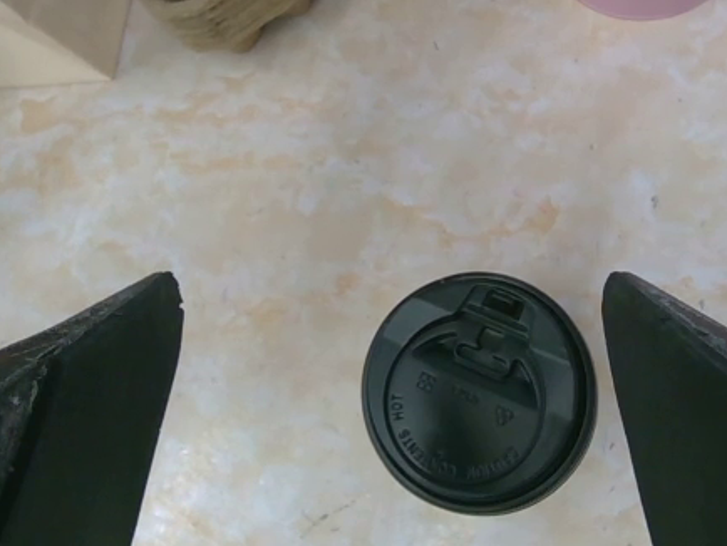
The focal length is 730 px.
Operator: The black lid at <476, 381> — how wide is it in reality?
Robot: Approximately 8.7 centimetres.
